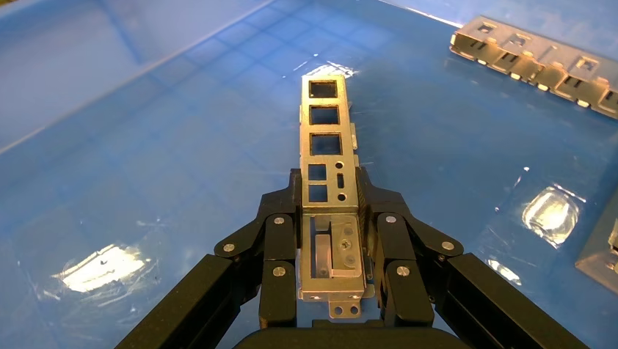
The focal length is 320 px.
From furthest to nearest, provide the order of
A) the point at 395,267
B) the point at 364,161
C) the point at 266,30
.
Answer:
the point at 266,30, the point at 364,161, the point at 395,267

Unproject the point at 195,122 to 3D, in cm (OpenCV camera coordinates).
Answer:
(-8.0, -3.7, 22.6)

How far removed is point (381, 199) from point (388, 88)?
12.3cm

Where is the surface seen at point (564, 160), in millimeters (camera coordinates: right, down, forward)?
(151, -8, 187)

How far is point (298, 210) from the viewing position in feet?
0.439

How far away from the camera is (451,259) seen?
100 mm

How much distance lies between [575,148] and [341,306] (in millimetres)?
173

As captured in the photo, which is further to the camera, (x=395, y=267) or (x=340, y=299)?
(x=340, y=299)

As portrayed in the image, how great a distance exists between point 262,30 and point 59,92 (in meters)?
0.163

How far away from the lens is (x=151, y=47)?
258mm

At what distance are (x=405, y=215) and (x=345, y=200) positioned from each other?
0.033 m

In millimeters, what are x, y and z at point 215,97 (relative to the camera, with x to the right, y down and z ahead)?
(-70, -57, 239)

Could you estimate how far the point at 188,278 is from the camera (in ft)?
0.302

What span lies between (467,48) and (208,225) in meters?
0.220

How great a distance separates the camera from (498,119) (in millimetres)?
208

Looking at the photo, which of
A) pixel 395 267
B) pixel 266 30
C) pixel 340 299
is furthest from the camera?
pixel 266 30

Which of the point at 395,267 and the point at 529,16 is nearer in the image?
the point at 395,267

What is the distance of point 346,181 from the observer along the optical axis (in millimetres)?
157

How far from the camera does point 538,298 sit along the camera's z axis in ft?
0.479

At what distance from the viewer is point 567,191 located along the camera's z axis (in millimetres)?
175

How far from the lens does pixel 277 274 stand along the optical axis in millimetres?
93

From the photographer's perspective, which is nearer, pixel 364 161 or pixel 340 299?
pixel 340 299

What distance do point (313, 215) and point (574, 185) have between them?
15.0 cm
